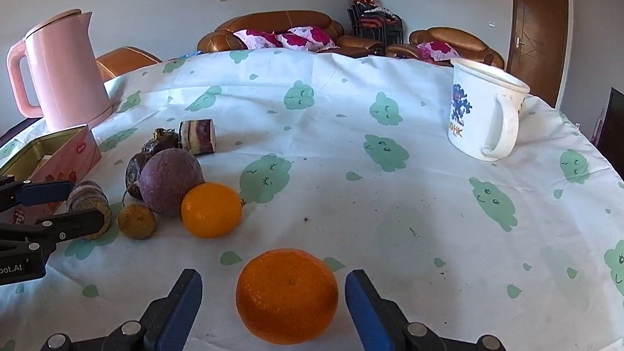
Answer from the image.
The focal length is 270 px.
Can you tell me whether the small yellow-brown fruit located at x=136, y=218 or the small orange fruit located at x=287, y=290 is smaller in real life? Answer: the small yellow-brown fruit
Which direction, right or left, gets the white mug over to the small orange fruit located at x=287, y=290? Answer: left
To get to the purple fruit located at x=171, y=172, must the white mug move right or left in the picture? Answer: left
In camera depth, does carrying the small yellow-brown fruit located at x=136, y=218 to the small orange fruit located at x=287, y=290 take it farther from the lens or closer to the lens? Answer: closer
